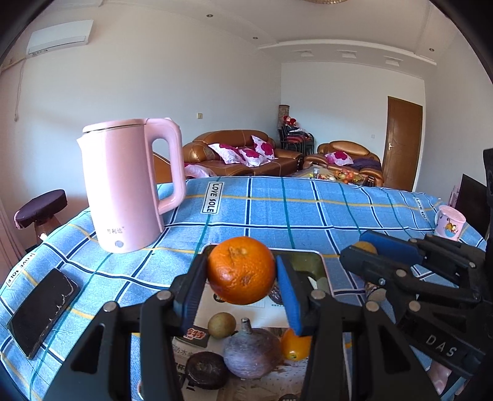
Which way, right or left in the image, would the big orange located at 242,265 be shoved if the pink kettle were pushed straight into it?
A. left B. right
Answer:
B
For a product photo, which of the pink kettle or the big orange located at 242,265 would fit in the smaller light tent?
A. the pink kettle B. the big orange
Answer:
B
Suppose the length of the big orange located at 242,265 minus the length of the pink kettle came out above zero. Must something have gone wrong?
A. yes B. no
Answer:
A
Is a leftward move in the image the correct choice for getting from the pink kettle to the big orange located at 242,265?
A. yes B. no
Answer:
B
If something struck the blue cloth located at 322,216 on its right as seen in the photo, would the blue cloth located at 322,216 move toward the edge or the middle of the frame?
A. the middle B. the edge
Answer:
A
